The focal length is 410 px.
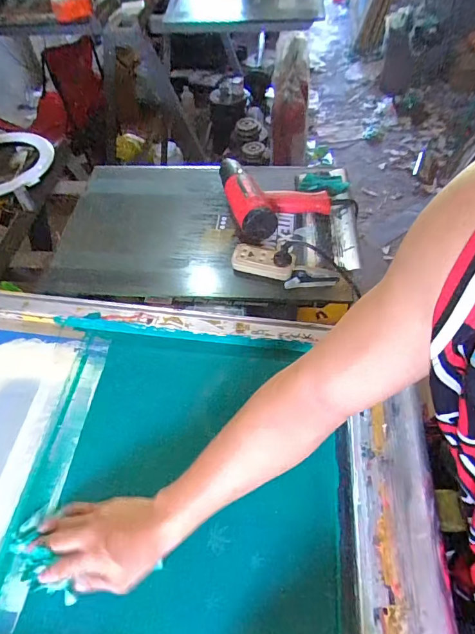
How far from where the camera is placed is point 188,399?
2.061ft

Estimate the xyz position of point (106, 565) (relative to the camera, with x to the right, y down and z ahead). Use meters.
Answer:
(-0.142, 0.269, 0.443)

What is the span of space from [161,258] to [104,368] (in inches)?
10.78

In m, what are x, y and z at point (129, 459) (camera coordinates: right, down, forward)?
(-0.154, 0.204, 0.585)

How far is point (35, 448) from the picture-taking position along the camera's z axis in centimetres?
56.4

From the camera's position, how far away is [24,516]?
0.511m

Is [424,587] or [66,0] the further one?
[66,0]

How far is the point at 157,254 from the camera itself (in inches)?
32.11

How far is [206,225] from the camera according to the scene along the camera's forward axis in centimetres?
87.8

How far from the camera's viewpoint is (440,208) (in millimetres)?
265

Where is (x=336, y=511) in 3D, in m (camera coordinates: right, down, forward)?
(0.129, 0.252, 0.531)

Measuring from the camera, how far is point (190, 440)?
610 millimetres

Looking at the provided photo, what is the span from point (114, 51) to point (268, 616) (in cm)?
223.3

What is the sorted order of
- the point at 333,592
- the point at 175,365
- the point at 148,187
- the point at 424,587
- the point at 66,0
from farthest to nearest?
the point at 66,0 → the point at 148,187 → the point at 175,365 → the point at 333,592 → the point at 424,587

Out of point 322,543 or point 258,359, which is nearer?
point 322,543

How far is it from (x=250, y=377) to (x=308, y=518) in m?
0.213

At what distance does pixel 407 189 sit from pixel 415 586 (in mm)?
2547

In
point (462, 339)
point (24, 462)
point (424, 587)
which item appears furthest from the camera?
point (24, 462)

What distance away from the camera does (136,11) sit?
1.662 m

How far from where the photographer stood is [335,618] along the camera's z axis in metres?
0.475

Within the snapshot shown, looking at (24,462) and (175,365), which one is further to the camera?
(175,365)

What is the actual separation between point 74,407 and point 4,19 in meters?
2.378

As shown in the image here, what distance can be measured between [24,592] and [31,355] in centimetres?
32.4
